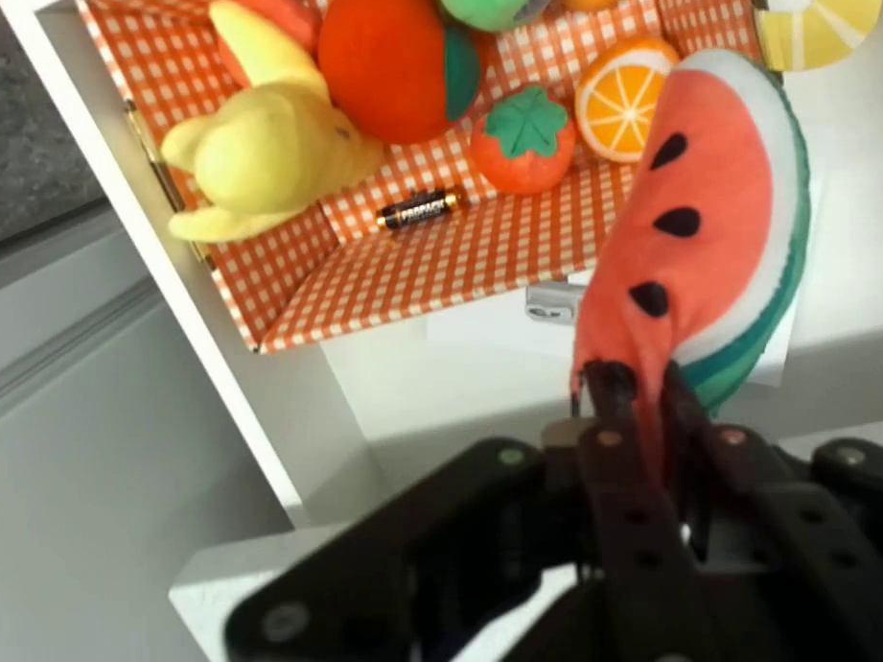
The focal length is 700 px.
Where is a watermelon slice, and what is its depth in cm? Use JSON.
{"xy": [701, 262], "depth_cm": 15.9}
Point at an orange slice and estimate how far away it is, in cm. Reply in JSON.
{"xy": [624, 78], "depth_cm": 33.3}
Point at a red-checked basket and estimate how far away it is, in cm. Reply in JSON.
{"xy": [330, 276], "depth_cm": 38.9}
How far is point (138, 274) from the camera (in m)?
0.486
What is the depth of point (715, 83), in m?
0.180
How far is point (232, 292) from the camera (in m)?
0.350
